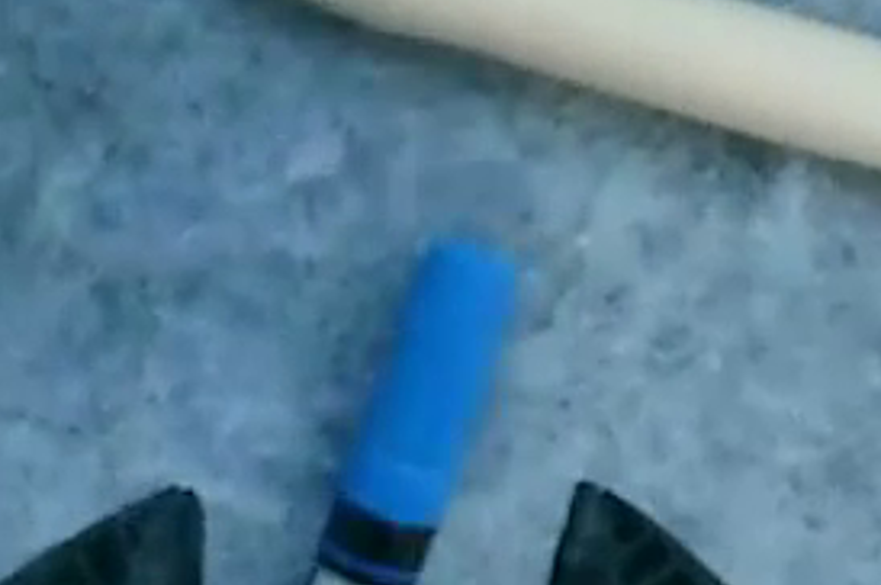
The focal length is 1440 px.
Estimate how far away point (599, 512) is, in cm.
11.8
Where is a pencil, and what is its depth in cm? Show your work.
Pixel: (628, 40)
Edge pixels: (743, 132), (777, 12)
Span in the image = √((777 − 743)² + (132 − 12)²) = 125 px
Physical span ≈ 1.1 cm
Depth = focal length × physical span ÷ span in the image = 1440 × 1.1 ÷ 125 = 12.7 cm
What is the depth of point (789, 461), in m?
0.140
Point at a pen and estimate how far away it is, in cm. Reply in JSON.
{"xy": [413, 393], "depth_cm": 13.3}
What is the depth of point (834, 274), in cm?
13.8
